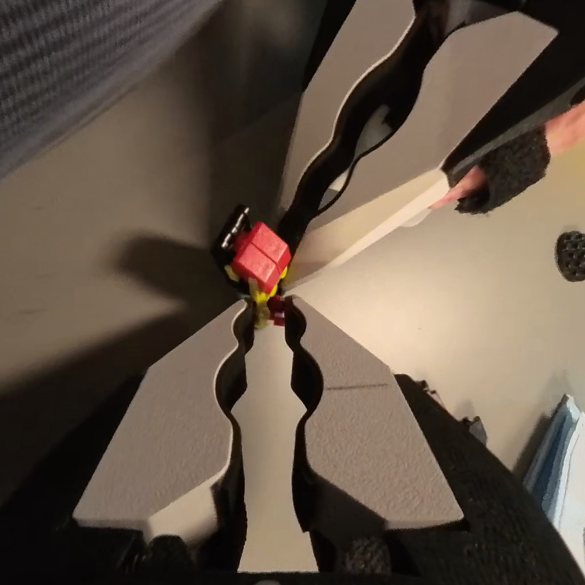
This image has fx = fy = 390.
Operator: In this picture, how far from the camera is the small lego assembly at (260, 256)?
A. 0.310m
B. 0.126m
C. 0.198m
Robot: B
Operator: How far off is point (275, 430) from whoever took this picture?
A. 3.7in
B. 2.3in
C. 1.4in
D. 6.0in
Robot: D
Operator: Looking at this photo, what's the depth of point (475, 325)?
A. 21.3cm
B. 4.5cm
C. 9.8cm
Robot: A
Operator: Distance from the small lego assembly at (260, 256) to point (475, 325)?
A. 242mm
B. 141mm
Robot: B
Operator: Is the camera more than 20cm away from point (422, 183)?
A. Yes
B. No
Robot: B
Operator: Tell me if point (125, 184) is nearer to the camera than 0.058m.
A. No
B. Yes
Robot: A
